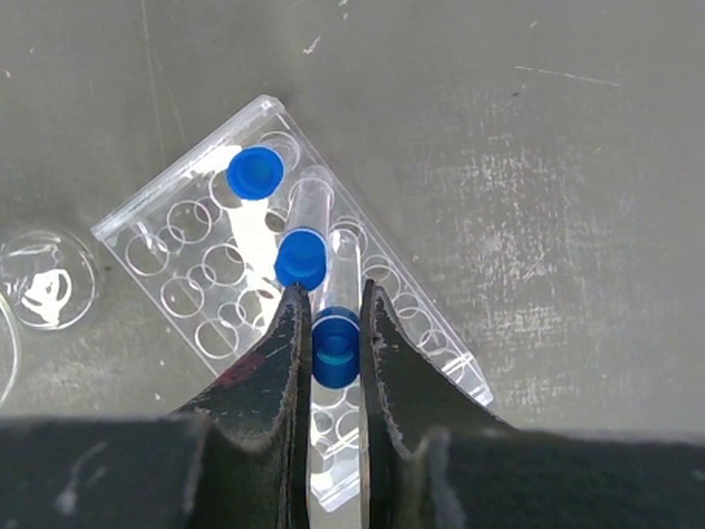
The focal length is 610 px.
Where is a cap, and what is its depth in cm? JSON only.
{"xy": [254, 174], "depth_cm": 15.4}
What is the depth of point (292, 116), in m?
0.232
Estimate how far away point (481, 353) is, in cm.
24.8
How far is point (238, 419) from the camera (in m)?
0.074
